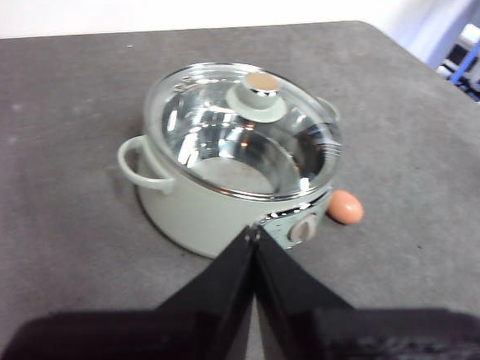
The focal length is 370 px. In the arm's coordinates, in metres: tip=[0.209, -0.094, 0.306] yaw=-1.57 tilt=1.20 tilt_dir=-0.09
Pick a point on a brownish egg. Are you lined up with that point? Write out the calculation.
Brownish egg: at (344, 208)
Spot straight below the gripper: below the picture
Gap right in the picture: about 0.190 m
Gap up in the picture: about 0.266 m
Picture right, in the arm's axes = (cos(yaw), sin(yaw)) = (cos(-1.57), sin(-1.57)) = (0.001, -1.000)
Picture up, in the arm's axes = (-sin(yaw), cos(yaw)) = (1.000, 0.001)
Move = gap right * picture right + gap up * picture up = 0.190 * (0.001, -1.000) + 0.266 * (1.000, 0.001) = (0.266, -0.190) m
Target = tip + move = (0.209, -0.094) + (0.266, -0.190) = (0.475, -0.284) m
Length of the move = sqrt(0.266^2 + (-0.190)^2) = 0.327 m
Lined up (within 0.02 m)? 0.327 >= 0.02, so no
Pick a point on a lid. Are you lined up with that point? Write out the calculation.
Lid: at (236, 150)
Spot straight below the gripper: below the picture
Gap right in the picture: about 0.032 m
Gap up in the picture: about 0.348 m
Picture right, in the arm's axes = (cos(yaw), sin(yaw)) = (cos(-1.57), sin(-1.57)) = (0.001, -1.000)
Picture up, in the arm's axes = (-sin(yaw), cos(yaw)) = (1.000, 0.001)
Move = gap right * picture right + gap up * picture up = 0.032 * (0.001, -1.000) + 0.348 * (1.000, 0.001) = (0.348, -0.032) m
Target = tip + move = (0.209, -0.094) + (0.348, -0.032) = (0.557, -0.126) m
Length of the move = sqrt(0.348^2 + (-0.032)^2) = 0.349 m
Lined up (within 0.02 m)? 0.349 >= 0.02, so no
